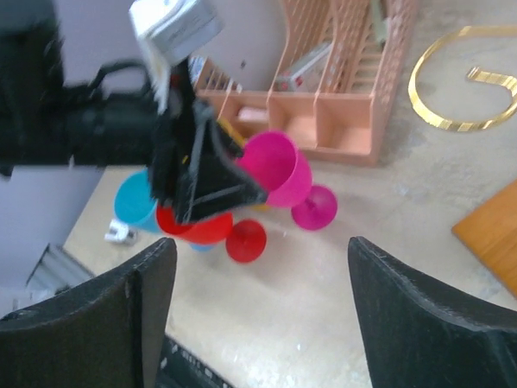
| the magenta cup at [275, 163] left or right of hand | right |
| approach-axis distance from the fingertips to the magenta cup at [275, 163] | 272 millimeters |
